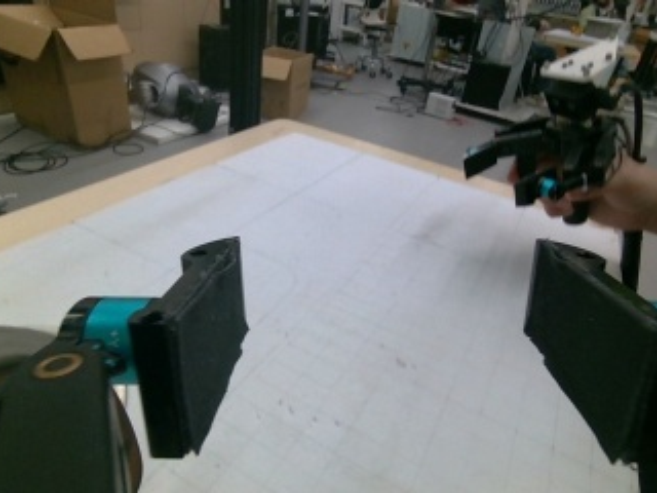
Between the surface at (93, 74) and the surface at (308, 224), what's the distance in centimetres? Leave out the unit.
195.1
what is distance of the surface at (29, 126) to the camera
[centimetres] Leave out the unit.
221.4
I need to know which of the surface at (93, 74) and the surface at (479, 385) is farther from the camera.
surface at (93, 74)
